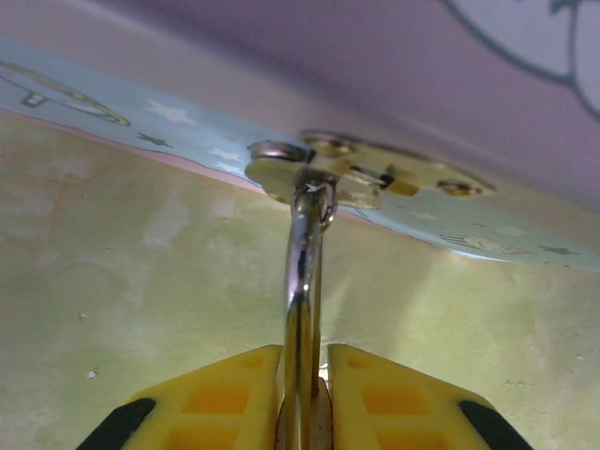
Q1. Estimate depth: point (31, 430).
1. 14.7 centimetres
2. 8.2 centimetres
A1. 2

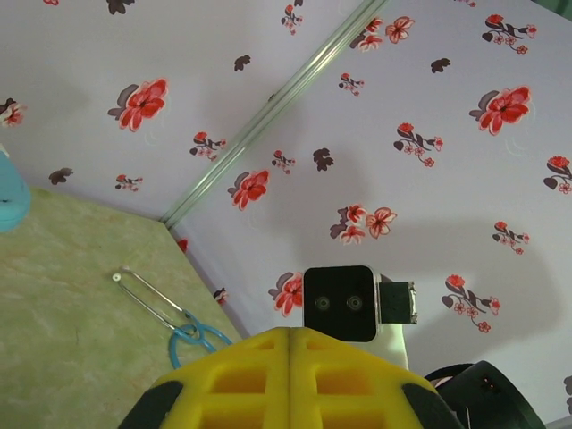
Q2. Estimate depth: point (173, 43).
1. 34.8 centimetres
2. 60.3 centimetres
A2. 2

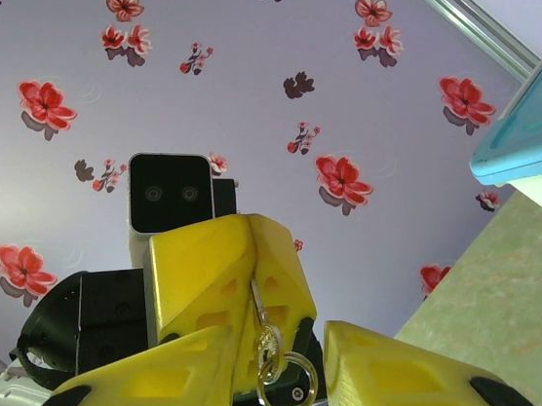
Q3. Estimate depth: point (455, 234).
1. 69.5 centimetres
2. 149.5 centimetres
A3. 1

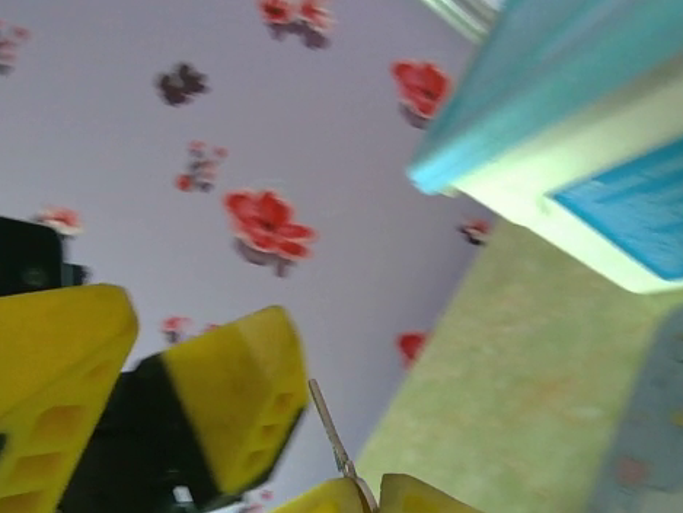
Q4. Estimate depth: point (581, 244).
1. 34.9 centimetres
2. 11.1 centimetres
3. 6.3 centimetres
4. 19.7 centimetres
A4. 1

